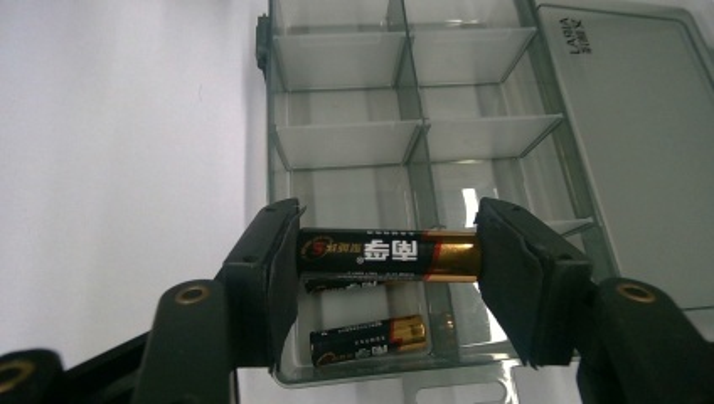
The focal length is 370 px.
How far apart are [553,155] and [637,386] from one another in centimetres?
17.1

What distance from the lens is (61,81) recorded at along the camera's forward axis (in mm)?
204

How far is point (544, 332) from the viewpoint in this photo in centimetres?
7.0

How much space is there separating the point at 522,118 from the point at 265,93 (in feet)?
0.444

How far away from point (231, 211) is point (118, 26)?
140 mm

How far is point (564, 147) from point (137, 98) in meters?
0.220

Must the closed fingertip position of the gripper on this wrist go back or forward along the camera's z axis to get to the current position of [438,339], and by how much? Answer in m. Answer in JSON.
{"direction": "forward", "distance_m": 0.041}

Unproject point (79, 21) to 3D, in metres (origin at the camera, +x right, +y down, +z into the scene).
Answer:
(-0.166, -0.109, 0.218)

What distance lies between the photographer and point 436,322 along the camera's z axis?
0.154m

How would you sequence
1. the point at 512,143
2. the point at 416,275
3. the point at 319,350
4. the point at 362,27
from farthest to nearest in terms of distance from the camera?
1. the point at 362,27
2. the point at 512,143
3. the point at 319,350
4. the point at 416,275

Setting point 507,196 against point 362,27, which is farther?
point 362,27

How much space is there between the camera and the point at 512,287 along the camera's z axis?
78mm

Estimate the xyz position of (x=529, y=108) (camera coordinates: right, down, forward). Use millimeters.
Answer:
(98, -53, 207)

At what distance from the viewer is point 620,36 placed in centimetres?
23.0

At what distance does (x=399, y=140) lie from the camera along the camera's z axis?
16.8cm

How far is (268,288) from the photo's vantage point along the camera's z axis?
0.223 ft

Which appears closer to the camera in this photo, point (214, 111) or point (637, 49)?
point (214, 111)

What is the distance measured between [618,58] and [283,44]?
0.205 metres

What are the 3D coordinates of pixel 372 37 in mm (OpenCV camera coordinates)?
(8, -77, 172)

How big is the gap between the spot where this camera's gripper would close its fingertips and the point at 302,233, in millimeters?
31

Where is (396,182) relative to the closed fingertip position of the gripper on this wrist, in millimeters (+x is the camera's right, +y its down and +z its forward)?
(12, -17, 78)

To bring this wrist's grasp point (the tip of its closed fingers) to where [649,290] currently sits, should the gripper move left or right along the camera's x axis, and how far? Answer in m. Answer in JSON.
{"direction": "right", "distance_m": 0.042}

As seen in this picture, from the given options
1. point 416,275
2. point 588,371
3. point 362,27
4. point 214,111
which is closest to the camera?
point 588,371

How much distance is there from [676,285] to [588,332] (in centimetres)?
16.6

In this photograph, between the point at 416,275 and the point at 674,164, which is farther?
the point at 674,164

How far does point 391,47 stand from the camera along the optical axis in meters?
0.179

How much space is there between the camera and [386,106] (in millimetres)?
206
